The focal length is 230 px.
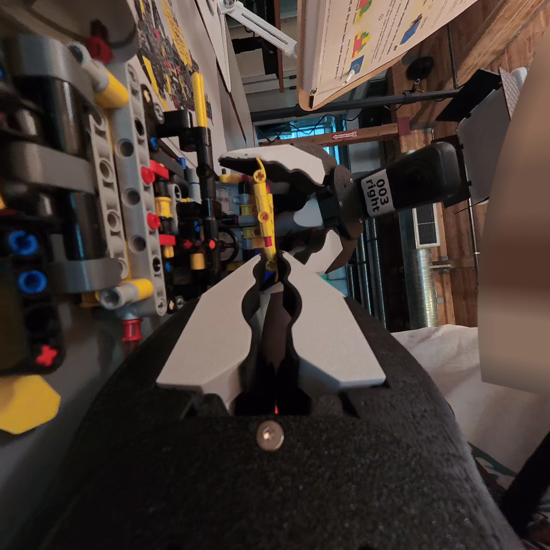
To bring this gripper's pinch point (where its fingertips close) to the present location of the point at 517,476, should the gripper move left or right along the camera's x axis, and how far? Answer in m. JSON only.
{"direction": "right", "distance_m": 0.195}

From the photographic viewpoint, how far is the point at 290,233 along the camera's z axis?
0.23m

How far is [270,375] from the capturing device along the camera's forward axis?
0.29m

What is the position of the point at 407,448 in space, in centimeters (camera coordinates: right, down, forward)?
(2.8, 3.6, 4.8)

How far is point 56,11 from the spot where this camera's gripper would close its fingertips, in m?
0.12

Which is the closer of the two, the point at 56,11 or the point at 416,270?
the point at 56,11

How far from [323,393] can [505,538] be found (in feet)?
0.13

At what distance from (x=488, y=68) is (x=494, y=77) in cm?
372.0

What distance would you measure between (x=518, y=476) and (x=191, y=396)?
28.2 centimetres

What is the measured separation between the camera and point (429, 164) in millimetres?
179

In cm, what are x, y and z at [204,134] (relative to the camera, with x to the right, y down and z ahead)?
(-3.2, -6.4, 10.5)

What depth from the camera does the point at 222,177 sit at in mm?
151

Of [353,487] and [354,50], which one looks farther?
[354,50]

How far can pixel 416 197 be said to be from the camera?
0.20 meters

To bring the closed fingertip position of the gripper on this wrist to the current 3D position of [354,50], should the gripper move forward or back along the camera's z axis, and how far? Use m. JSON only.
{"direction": "forward", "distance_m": 0.196}

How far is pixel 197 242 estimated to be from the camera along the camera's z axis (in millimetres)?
110

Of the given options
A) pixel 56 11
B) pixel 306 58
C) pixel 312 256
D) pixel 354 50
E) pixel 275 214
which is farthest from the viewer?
pixel 354 50

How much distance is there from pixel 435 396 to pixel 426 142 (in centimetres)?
512.0

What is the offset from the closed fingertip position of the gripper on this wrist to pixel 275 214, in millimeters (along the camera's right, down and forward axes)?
(1, -45, 77)

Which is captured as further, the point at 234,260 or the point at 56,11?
the point at 234,260

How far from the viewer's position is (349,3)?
0.28 meters

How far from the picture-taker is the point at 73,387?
3.02 inches

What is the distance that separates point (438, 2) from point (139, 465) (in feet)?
1.98

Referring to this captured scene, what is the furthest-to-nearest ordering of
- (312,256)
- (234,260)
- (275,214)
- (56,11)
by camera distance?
(275,214) → (312,256) → (234,260) → (56,11)

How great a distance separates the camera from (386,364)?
0.07 meters

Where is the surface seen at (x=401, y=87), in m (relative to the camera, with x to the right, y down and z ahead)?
(2.175, -3.237, 3.977)

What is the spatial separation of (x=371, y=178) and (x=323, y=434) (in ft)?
0.77
